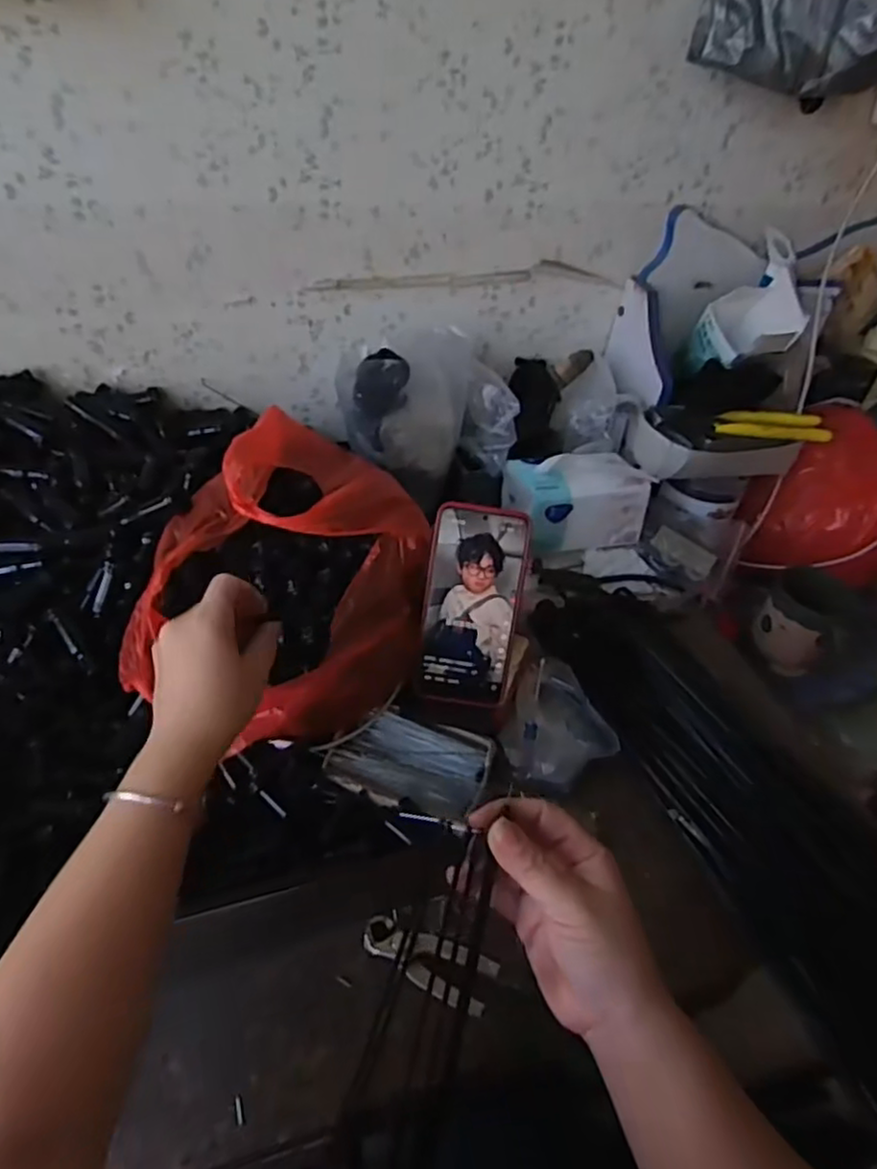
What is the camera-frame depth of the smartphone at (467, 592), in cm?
57.6
